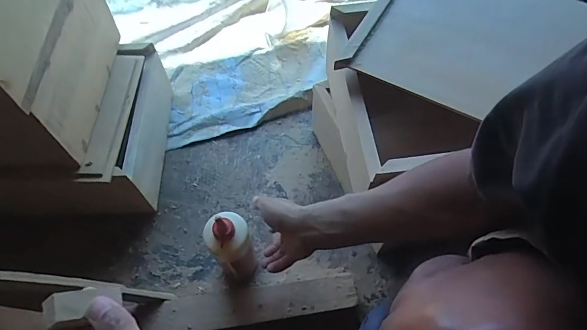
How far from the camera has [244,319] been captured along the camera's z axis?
2.059ft

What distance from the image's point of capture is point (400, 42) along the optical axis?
548 millimetres

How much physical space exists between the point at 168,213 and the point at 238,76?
0.357m

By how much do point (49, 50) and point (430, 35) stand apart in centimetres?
51.7

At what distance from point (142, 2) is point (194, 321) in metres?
0.813

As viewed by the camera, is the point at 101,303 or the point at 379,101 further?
the point at 379,101

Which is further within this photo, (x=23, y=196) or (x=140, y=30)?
(x=140, y=30)

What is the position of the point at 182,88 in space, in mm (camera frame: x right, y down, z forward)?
(-253, -174, 895)

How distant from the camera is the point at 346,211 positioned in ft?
1.529

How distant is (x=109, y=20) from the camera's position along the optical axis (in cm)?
71.2

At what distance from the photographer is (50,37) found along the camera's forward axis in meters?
0.531

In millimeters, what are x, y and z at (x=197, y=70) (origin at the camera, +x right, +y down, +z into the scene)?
(-226, -223, 926)

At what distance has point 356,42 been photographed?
54.4 cm

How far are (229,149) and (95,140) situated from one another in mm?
260

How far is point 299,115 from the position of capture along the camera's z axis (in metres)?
0.857

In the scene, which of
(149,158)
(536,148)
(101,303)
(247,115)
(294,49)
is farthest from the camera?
(294,49)

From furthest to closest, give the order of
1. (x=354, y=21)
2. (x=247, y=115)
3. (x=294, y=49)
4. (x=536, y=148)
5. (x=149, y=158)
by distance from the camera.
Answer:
1. (x=294, y=49)
2. (x=247, y=115)
3. (x=149, y=158)
4. (x=354, y=21)
5. (x=536, y=148)

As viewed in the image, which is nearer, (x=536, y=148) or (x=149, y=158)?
(x=536, y=148)

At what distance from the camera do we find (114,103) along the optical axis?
2.287ft

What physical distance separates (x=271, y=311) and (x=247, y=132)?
14.74 inches

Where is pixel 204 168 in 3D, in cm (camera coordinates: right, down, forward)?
(-18.1, 0.7, 80.3)

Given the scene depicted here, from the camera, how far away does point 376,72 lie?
525mm

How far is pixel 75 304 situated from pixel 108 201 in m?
0.472
